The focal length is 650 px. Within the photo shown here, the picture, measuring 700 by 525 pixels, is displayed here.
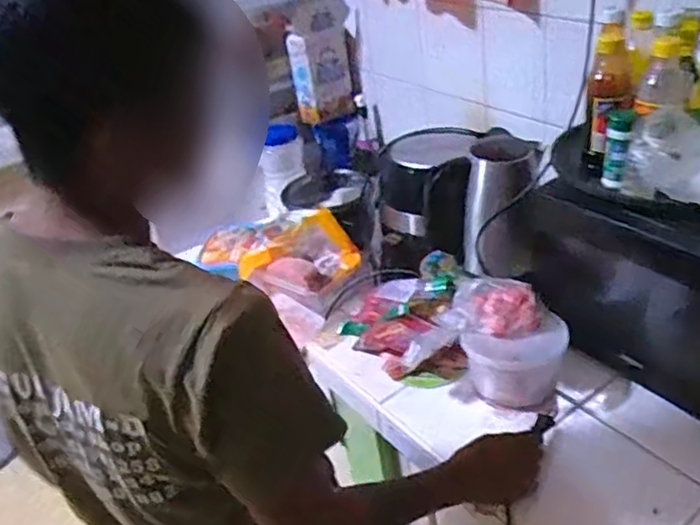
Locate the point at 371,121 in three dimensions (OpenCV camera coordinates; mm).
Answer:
(60, -381, 1769)

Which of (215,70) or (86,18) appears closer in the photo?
(86,18)

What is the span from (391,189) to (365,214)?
0.284ft

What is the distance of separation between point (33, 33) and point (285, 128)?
123.9 cm

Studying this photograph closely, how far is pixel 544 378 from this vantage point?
2.905 feet

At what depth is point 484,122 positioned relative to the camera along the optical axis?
142.9cm

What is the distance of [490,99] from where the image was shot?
1.39 meters

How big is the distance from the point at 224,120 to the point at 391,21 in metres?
0.99

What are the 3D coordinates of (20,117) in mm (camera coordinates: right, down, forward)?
(-258, -114, 535)

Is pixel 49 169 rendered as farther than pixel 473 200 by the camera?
No

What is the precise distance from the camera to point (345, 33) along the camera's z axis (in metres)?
1.67

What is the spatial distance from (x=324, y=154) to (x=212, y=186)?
1.07 m

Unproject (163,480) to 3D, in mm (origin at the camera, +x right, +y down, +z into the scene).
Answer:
(-173, 203, 624)

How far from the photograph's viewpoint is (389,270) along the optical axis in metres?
1.36

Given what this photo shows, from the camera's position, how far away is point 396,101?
1703 mm

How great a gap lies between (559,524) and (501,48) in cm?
92.2

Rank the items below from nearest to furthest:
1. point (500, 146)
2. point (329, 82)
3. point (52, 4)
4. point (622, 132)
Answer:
point (52, 4) < point (622, 132) < point (500, 146) < point (329, 82)

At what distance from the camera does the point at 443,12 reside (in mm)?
1360

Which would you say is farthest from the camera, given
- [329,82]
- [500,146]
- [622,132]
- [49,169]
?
[329,82]

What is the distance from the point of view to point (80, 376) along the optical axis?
23.34 inches

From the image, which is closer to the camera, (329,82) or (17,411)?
(17,411)

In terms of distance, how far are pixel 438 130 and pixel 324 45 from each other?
410mm

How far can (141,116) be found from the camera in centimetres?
58.7
